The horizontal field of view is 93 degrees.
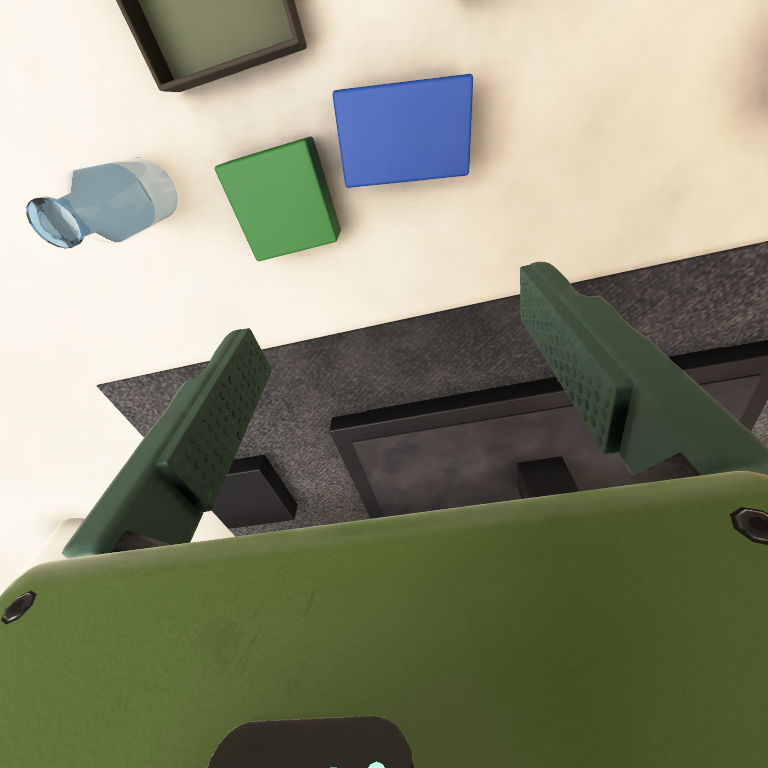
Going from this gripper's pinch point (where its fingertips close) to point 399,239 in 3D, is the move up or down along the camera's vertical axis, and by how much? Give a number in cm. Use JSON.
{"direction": "up", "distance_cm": 9.3}

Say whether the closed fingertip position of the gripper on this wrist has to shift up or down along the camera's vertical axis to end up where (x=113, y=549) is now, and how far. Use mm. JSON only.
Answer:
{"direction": "down", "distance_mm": 59}

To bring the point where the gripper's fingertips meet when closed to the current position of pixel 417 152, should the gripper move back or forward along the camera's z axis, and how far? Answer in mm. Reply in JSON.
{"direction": "forward", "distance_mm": 79}

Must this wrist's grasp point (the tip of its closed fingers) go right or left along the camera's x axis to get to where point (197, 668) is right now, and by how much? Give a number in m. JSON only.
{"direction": "left", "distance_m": 0.021}

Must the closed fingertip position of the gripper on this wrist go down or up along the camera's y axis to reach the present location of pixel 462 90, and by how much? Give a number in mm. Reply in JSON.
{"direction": "up", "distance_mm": 142}

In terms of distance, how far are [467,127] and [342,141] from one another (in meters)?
0.07

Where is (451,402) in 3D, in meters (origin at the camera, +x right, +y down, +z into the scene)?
(0.071, 0.019, 0.381)

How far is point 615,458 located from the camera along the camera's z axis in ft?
1.35

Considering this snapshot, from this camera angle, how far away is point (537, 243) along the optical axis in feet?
0.97

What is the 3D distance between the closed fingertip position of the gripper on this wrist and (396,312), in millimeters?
195

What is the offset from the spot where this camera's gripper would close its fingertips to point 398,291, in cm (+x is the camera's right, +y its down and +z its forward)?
(1.3, -5.8, 17.7)

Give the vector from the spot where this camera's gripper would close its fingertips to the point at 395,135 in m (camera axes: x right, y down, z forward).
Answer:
(0.007, -0.125, 0.074)

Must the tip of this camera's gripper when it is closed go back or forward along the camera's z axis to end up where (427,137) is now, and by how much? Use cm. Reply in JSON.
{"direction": "forward", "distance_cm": 7.5}

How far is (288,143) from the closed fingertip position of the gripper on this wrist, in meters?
0.17

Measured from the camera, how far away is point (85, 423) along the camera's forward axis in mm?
424

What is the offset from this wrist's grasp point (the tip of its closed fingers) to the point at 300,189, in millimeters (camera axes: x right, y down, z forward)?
(-56, -108, 101)

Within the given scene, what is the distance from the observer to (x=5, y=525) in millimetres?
560

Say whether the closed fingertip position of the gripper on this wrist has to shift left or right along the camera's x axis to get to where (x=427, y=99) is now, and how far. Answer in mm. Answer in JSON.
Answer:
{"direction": "right", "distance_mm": 25}

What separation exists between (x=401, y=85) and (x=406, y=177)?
4.6cm

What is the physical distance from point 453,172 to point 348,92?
75mm
